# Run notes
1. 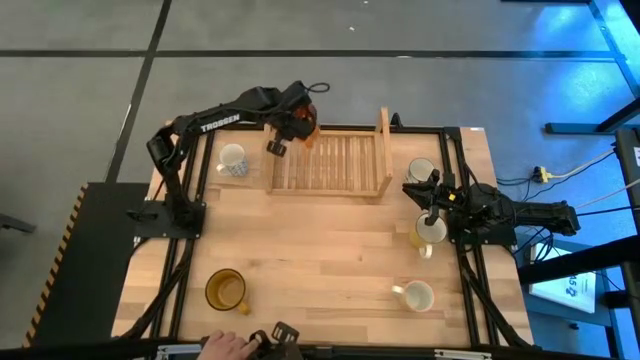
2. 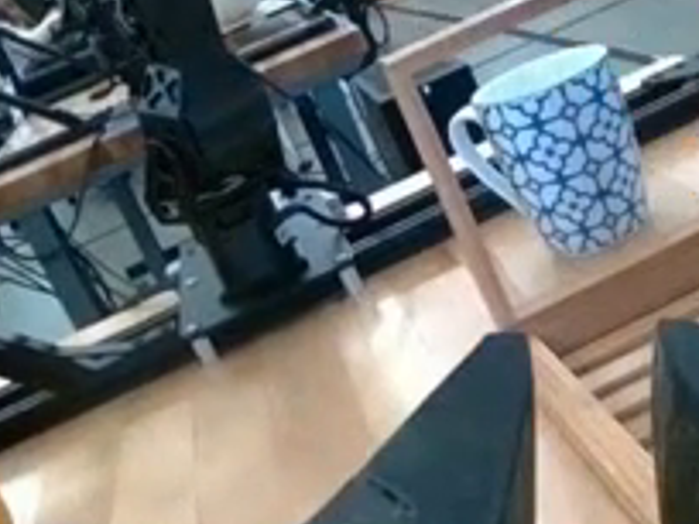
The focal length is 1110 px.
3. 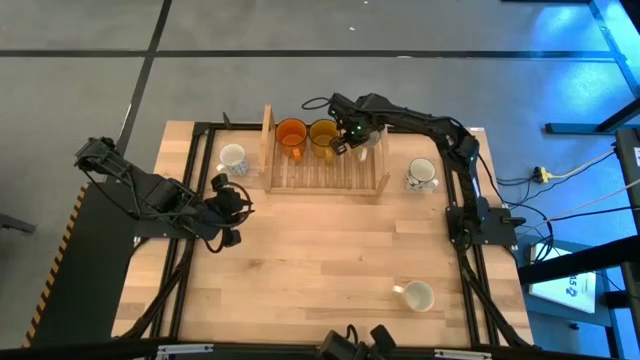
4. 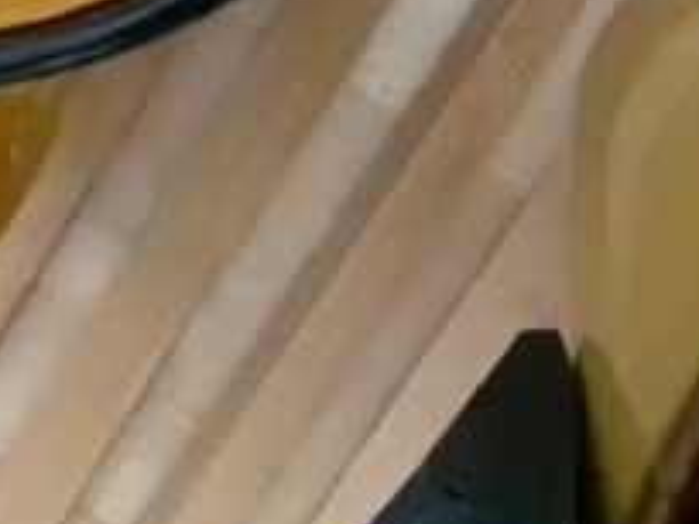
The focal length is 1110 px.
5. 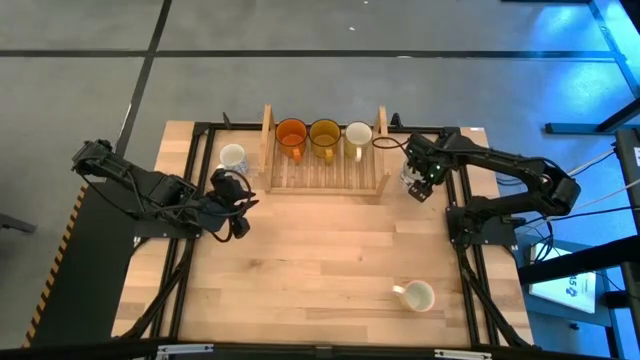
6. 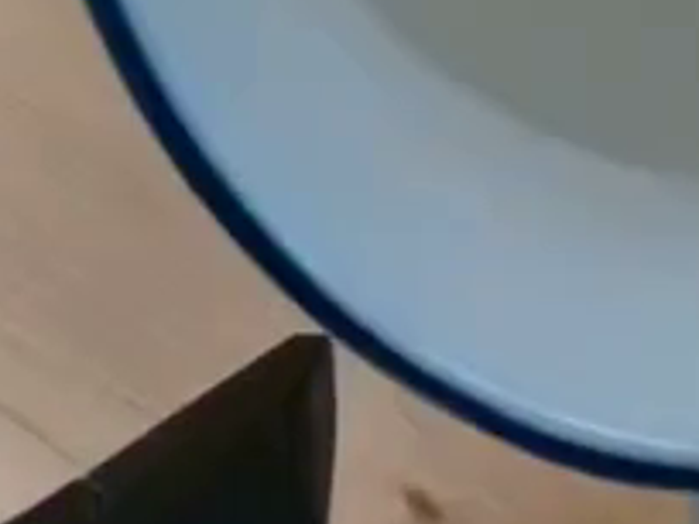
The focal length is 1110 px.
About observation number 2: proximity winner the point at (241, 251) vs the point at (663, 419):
the point at (663, 419)
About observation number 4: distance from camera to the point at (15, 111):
147 millimetres
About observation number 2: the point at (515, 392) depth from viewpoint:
90 millimetres
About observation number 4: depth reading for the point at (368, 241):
195 millimetres
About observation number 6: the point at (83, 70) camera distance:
167 millimetres
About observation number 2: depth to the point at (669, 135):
785 millimetres
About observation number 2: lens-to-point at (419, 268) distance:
764 millimetres
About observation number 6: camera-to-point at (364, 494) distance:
193 millimetres
